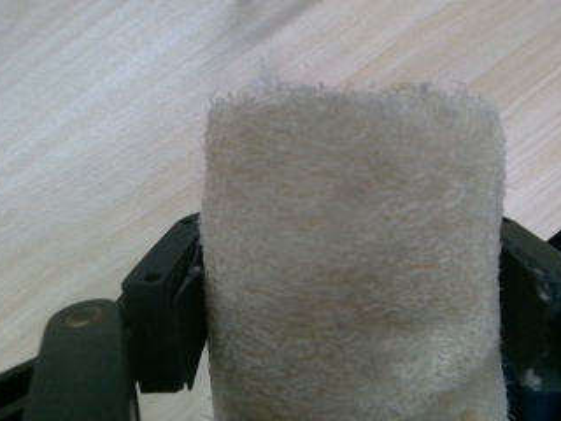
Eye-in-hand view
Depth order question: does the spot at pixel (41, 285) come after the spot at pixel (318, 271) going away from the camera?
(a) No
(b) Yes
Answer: (b)
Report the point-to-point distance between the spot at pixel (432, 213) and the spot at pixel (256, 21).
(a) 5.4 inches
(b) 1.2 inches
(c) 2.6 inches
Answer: (a)
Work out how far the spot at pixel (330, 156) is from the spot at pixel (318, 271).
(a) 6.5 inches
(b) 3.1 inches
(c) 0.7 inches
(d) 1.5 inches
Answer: (c)
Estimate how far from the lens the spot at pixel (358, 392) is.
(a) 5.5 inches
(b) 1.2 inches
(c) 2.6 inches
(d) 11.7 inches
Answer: (c)
